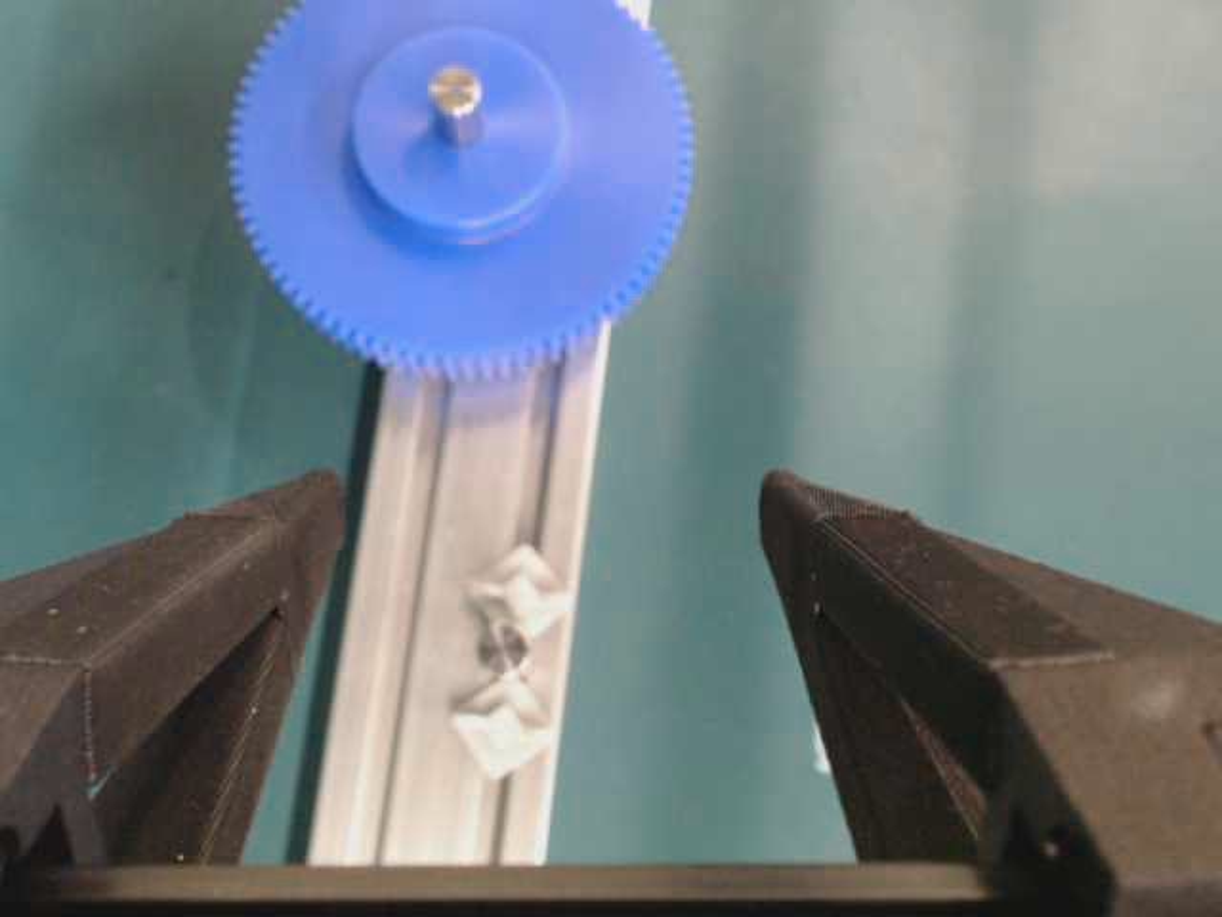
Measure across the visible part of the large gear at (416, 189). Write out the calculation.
Actual size ≈ 12.4 cm
Edge pixels: (235, 189), (690, 189)
Apparent size = 690 - 235 = 455 px
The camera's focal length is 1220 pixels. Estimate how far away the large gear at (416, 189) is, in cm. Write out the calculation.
Depth = focal length * actual size / apparent size = 1220 * 12.4 / 455 = 33.2 cm
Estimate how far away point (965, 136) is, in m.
0.40
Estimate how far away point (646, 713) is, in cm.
34.8
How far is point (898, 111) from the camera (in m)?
0.40
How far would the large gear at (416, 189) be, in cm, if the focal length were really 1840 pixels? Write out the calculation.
Depth = focal length * actual size / apparent size = 1840 * 12.4 / 455 = 50.1 cm
